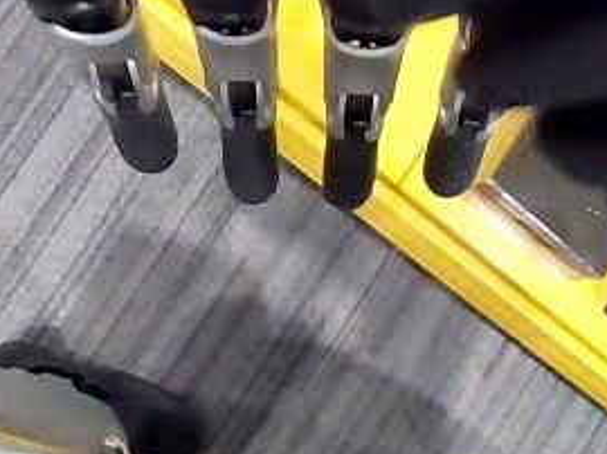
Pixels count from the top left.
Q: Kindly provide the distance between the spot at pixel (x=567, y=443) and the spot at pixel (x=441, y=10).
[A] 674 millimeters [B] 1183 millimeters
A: [A] 674 millimeters
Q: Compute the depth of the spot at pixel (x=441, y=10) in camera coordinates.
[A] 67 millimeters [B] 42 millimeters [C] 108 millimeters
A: [A] 67 millimeters
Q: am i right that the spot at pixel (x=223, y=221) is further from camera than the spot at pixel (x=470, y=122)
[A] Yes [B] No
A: [A] Yes
